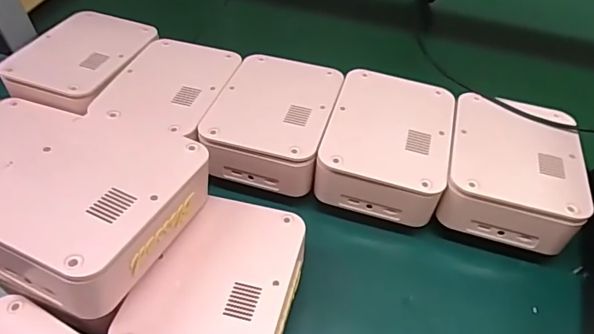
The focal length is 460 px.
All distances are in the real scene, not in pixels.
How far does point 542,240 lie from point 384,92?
0.170 metres

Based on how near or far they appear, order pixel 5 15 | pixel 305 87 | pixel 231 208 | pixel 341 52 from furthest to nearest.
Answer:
1. pixel 341 52
2. pixel 5 15
3. pixel 305 87
4. pixel 231 208

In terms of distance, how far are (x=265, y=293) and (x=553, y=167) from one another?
23.4 cm

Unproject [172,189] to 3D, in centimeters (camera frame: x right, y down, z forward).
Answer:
(-7.9, 1.5, 29.2)

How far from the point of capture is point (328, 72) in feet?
1.400

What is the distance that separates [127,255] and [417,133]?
0.234 m

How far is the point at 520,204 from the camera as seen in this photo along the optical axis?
323 mm

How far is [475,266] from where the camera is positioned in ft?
1.193

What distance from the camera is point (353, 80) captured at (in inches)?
16.13

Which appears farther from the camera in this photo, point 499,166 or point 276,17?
point 276,17

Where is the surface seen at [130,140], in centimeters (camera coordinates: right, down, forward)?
(-12.6, -2.0, 35.0)

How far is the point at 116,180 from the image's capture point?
29.7 cm

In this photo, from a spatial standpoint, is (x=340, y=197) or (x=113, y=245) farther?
(x=340, y=197)

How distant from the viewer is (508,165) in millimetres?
348

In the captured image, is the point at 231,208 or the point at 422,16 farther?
the point at 422,16

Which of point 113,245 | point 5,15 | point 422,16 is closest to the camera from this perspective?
point 113,245

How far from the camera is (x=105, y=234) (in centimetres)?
25.8

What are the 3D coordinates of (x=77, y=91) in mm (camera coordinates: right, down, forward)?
(-190, -65, 398)

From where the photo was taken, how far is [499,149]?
0.360 metres

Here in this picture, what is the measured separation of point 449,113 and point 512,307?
160mm

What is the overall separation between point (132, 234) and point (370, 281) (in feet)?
0.611

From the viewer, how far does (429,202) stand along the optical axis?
34.6 cm

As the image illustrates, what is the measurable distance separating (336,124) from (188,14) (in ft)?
1.395
